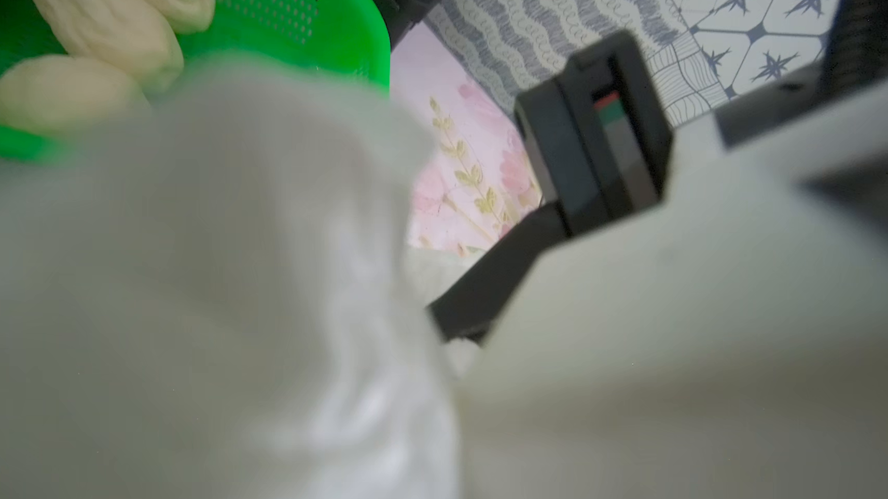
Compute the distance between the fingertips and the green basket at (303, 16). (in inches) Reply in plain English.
Measured from the fingertips, the green basket at (303, 16) is 17.6 inches away.
